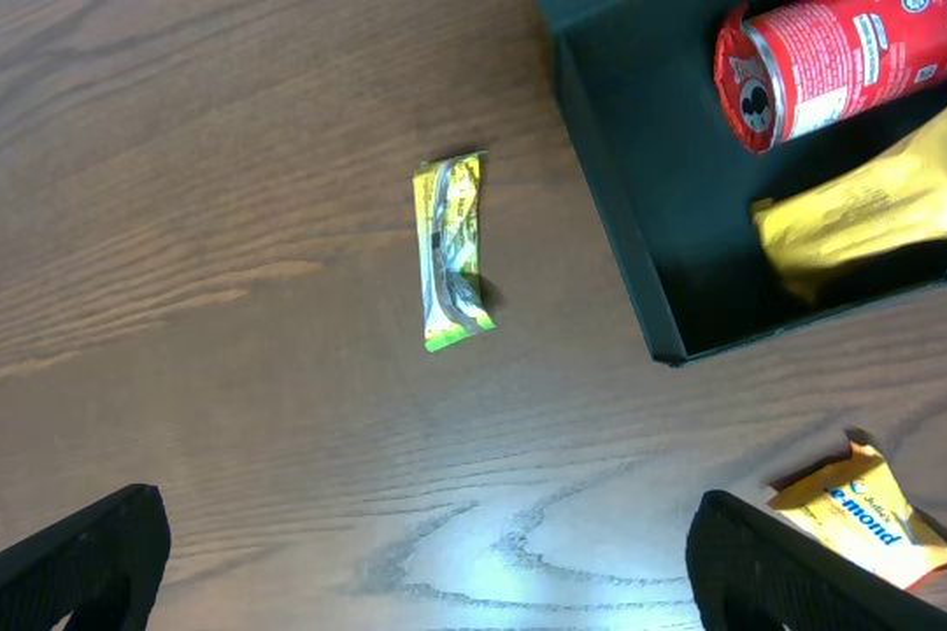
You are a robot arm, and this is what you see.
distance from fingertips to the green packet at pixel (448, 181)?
28.1 centimetres
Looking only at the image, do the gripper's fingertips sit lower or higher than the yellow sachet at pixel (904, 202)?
Lower
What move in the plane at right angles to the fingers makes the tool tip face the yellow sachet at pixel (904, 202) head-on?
22.9 centimetres to the right and 0.3 centimetres up
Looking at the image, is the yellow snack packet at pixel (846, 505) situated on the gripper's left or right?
Right
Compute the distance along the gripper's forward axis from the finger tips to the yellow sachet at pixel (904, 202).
19.4 centimetres
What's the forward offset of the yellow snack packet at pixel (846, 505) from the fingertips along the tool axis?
15.1 centimetres
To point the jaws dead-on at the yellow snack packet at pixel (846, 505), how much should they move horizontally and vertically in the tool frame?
22.2 centimetres to the right and 14.7 centimetres down
